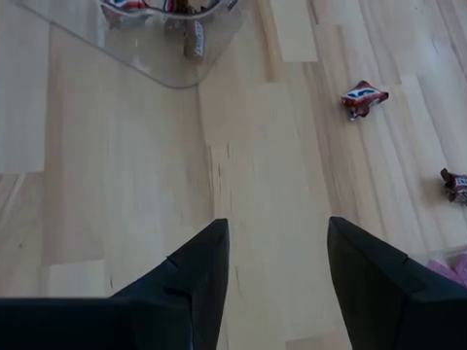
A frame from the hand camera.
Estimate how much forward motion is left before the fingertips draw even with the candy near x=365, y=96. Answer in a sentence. The gripper's remaining advance to be level with the candy near x=365, y=96 is 0.232 meters.
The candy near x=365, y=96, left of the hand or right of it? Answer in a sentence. With respect to the fingers, the candy near x=365, y=96 is located on the right.
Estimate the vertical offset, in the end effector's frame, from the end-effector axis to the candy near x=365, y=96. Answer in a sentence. On the wrist cam picture, the candy near x=365, y=96 is away from where the fingers aim, vertically, by 0.020 meters up.
